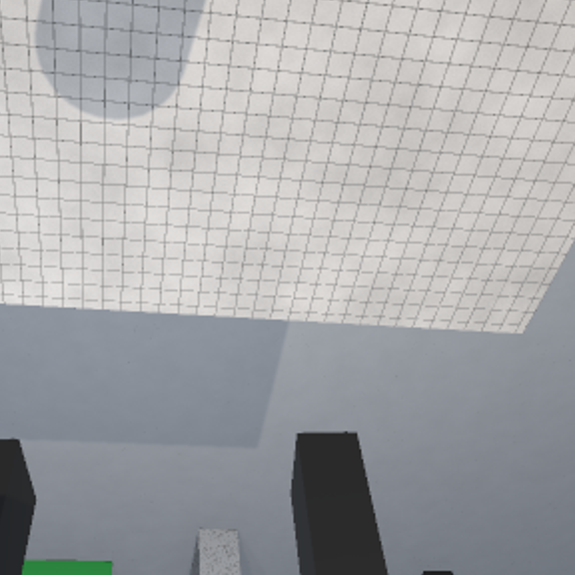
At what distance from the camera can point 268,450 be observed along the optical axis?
1862 mm

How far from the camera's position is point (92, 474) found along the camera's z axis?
6.060 ft

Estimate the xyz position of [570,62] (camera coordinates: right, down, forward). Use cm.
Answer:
(16.4, -13.1, 44.9)

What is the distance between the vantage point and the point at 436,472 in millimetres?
2005

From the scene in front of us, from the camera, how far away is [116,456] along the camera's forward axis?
181.0cm

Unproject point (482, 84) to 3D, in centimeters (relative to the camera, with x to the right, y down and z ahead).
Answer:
(11.5, -12.0, 45.0)

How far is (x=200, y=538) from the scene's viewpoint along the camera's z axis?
203.8 cm

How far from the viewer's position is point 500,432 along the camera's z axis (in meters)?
1.918

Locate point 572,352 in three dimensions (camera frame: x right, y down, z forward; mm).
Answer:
(660, 155, 1748)

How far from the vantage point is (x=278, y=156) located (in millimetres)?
463

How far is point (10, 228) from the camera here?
470 mm

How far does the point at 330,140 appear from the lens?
18.12 inches
